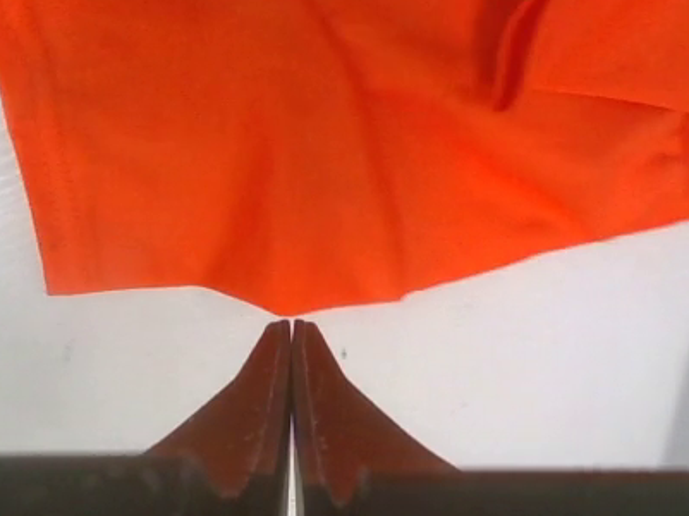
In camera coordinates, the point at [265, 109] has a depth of 21.1 cm.
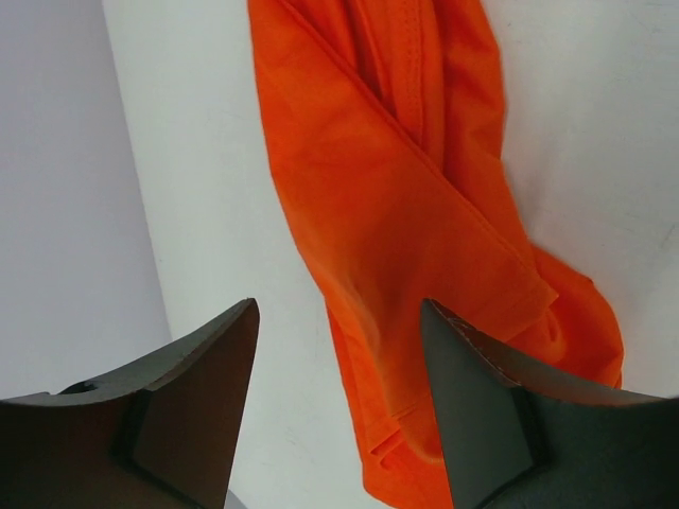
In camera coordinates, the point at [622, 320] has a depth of 18.0 cm.
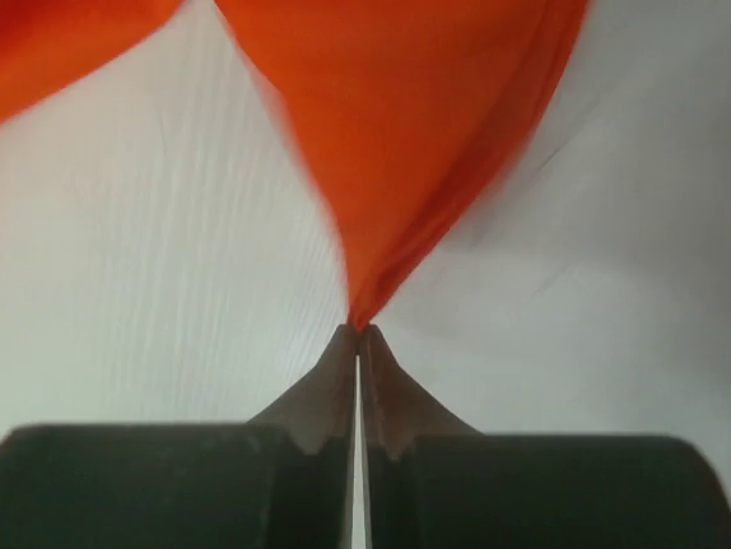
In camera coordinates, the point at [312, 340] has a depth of 21.7 cm.
